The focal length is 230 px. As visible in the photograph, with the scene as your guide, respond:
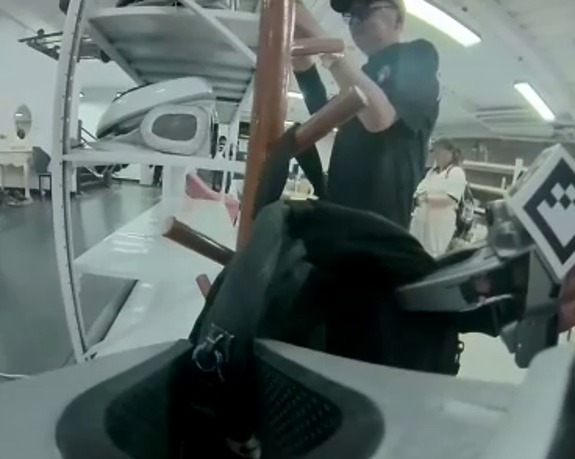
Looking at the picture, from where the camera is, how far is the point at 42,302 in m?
0.750

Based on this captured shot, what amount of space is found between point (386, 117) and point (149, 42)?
809mm

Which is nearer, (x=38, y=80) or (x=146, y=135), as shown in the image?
(x=146, y=135)

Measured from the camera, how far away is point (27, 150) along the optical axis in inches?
79.67

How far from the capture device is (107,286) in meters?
1.117

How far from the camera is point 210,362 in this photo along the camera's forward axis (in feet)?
0.309

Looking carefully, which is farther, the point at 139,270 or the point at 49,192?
the point at 49,192

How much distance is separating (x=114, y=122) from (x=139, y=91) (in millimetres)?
118

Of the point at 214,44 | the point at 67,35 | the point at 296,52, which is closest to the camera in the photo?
the point at 296,52

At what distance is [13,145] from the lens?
6.382 feet

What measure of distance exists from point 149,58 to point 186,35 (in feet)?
0.974

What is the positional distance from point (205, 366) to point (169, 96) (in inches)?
26.27

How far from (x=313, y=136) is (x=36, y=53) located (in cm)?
522.3

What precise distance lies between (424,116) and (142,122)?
75.9 centimetres

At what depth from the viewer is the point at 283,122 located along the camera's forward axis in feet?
0.668

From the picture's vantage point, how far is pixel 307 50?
218 mm

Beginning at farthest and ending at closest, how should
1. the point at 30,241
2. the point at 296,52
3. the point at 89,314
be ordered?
1. the point at 30,241
2. the point at 89,314
3. the point at 296,52

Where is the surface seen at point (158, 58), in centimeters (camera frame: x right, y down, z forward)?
(-48.3, -72.0, 73.6)

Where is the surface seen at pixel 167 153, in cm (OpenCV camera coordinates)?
(-31.0, -20.8, 55.4)

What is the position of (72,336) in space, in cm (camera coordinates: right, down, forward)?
(-70.6, 38.9, 54.7)

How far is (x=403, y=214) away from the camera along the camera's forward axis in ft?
2.395

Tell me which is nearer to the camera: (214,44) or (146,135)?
(146,135)

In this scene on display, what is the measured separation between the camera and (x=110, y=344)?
0.791 metres
